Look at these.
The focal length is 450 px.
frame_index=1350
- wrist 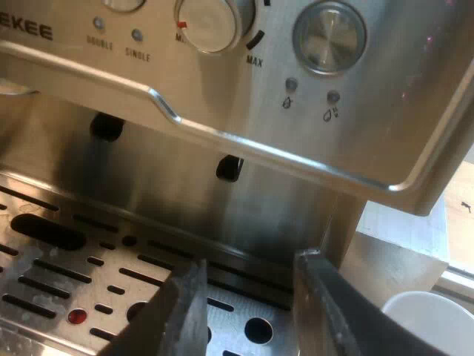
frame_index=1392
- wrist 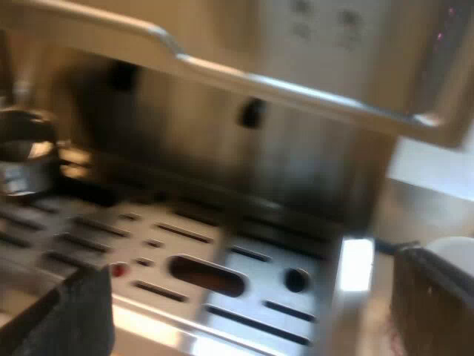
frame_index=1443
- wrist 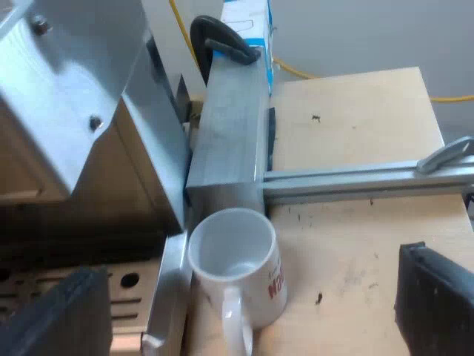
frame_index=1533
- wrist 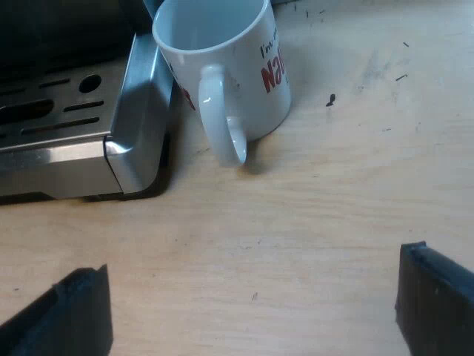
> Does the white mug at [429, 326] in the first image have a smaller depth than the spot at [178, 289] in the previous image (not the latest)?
Yes
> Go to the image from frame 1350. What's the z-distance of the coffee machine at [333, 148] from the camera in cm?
Roughly 15 cm
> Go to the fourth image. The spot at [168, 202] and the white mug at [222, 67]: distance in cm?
Roughly 11 cm
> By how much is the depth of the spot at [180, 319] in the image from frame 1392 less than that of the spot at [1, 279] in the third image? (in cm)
20 cm
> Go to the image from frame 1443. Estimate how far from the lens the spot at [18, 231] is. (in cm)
Roughly 49 cm
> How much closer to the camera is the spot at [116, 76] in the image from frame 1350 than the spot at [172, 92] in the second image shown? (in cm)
15 cm
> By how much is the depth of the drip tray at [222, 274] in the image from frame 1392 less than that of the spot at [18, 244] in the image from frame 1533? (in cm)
6 cm
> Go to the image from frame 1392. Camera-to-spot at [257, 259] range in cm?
Roughly 31 cm
